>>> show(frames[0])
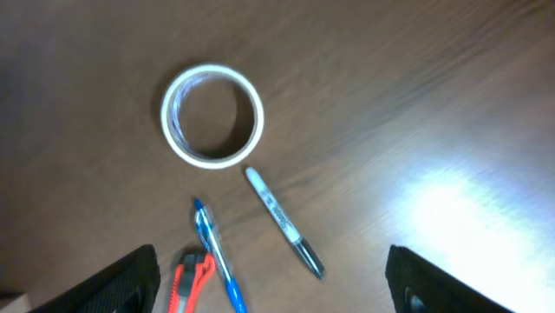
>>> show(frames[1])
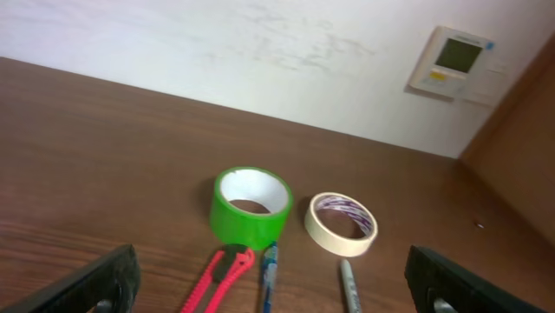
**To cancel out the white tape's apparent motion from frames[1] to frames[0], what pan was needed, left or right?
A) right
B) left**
B

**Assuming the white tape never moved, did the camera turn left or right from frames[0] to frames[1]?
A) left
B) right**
A

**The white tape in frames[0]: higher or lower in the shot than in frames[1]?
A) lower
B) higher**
B

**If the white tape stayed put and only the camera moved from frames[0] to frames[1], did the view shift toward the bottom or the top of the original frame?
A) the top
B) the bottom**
A

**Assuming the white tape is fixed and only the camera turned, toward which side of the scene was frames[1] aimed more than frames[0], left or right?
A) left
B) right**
A

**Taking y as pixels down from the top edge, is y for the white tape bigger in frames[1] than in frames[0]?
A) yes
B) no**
A

